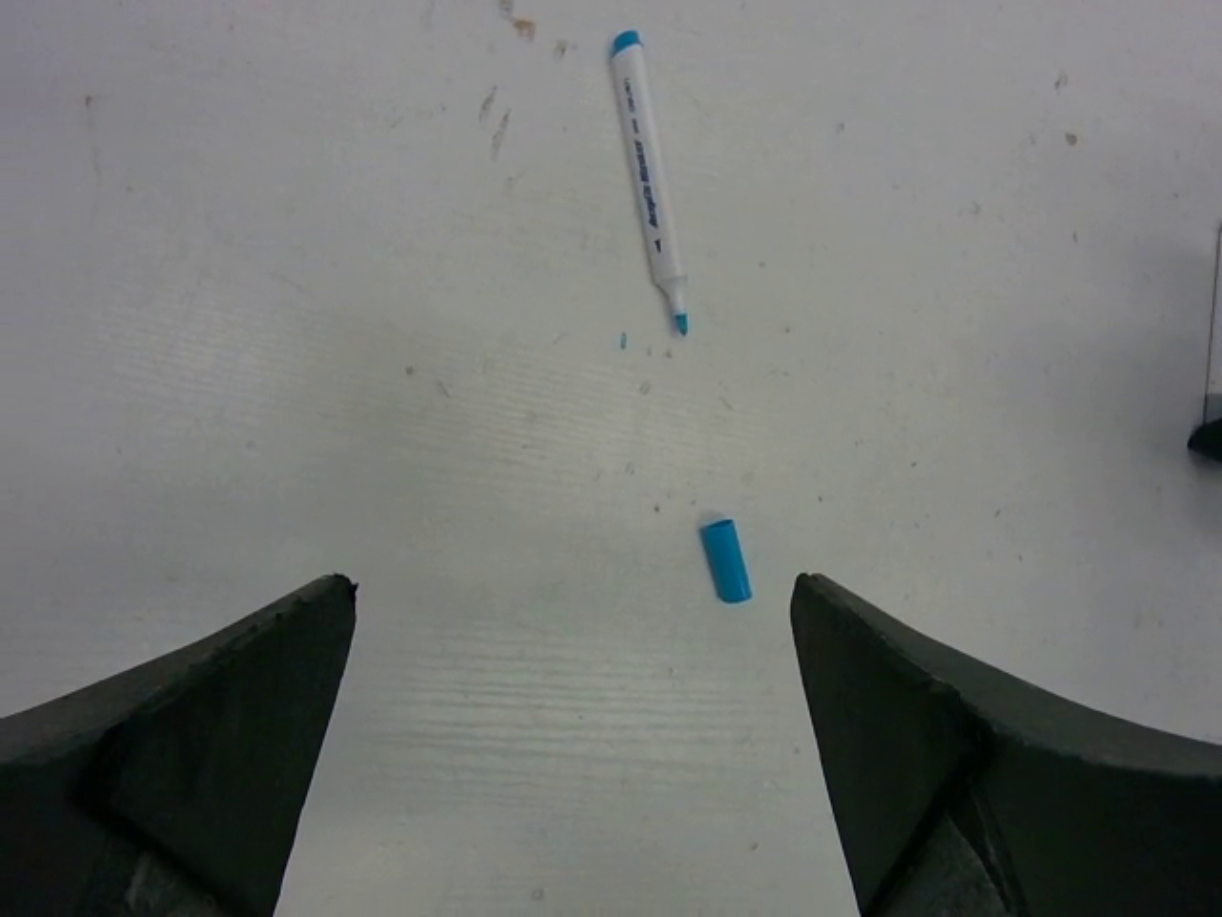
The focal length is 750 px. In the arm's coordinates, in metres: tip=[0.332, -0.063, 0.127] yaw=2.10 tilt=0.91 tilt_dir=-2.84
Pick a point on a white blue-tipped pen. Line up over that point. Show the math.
White blue-tipped pen: at (638, 123)
Where the gripper would land: (498, 544)
Error right in the image ~ 0.051 m
Error up in the image ~ 0.158 m
Image right, in the arm's axes = (cos(yaw), sin(yaw)) = (cos(2.10), sin(2.10)) = (-0.505, 0.863)
Image up, in the arm's axes = (-sin(yaw), cos(yaw)) = (-0.863, -0.505)
Move = error right * image right + error up * image up = 0.051 * (-0.505, 0.863) + 0.158 * (-0.863, -0.505) = (-0.162, -0.036) m
Target = tip + move = (0.332, -0.063) + (-0.162, -0.036) = (0.170, -0.099) m
Length of the move = sqrt((-0.162)**2 + (-0.036)**2) = 0.166 m
Already lined up (within 0.02 m)? 0.166 >= 0.02, so no
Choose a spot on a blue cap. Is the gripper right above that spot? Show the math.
Blue cap: at (718, 535)
Where the gripper would land: (498, 544)
Error right in the image ~ 0.082 m
Error up in the image ~ 0.002 m
Image right, in the arm's axes = (cos(yaw), sin(yaw)) = (cos(2.10), sin(2.10)) = (-0.505, 0.863)
Image up, in the arm's axes = (-sin(yaw), cos(yaw)) = (-0.863, -0.505)
Move = error right * image right + error up * image up = 0.082 * (-0.505, 0.863) + 0.002 * (-0.863, -0.505) = (-0.043, 0.070) m
Target = tip + move = (0.332, -0.063) + (-0.043, 0.070) = (0.289, 0.007) m
Length of the move = sqrt((-0.043)**2 + 0.070**2) = 0.082 m
Lined up (within 0.02 m)? 0.082 >= 0.02, so no
